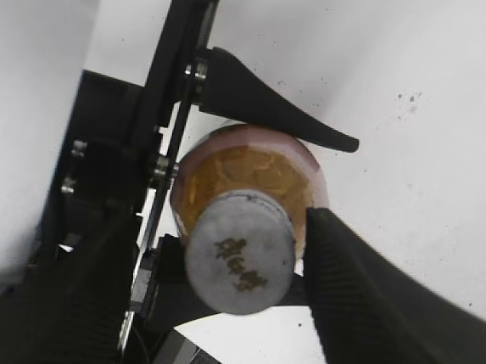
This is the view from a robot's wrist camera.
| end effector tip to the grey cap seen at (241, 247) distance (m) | 0.009 |
